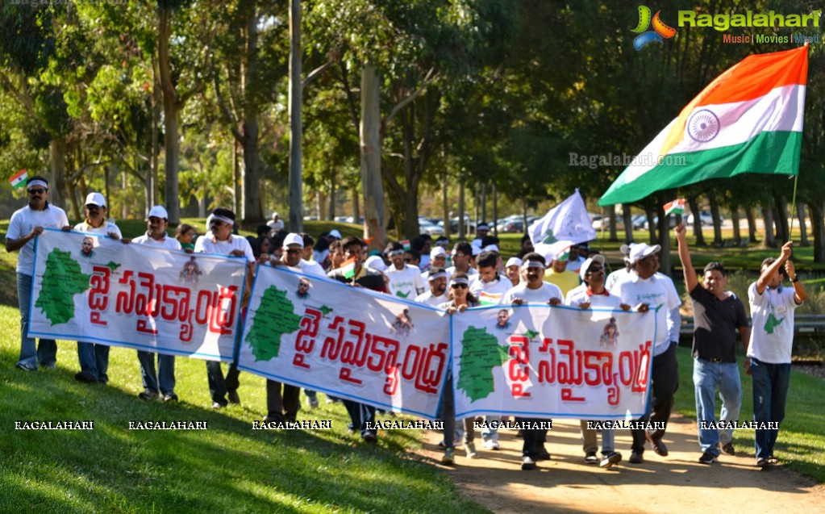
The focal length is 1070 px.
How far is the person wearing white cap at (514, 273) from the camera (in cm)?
1358.6
